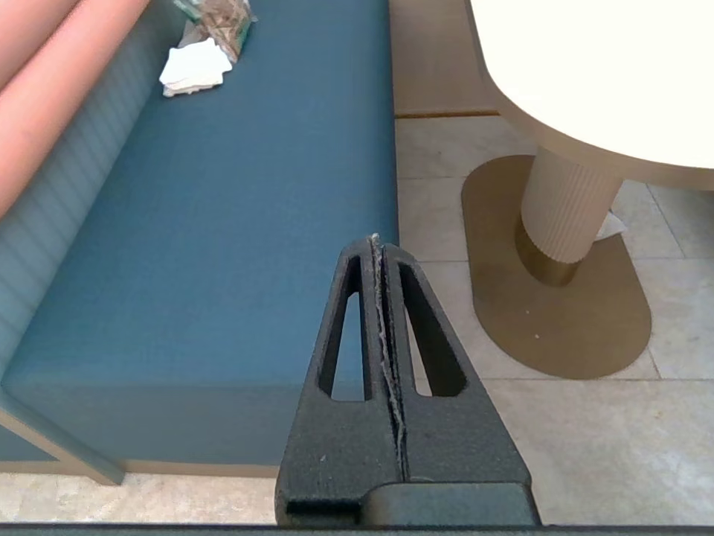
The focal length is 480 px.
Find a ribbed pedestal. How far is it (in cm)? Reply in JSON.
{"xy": [570, 208], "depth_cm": 94.9}
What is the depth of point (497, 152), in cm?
140.0
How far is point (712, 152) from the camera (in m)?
0.318
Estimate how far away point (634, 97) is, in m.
0.362
